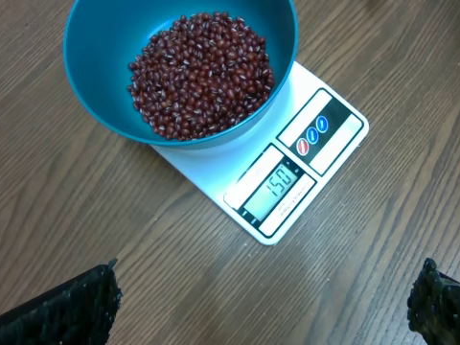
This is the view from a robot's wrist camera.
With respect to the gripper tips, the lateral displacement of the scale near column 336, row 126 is 6.2 centimetres right.
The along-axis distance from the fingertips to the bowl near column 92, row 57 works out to 18.5 centimetres.
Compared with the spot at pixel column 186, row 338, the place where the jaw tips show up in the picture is higher.
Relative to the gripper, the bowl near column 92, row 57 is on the left.
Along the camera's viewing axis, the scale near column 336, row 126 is 29.2 centimetres out.
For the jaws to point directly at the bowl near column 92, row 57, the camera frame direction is up.
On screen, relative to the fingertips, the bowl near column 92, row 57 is higher.
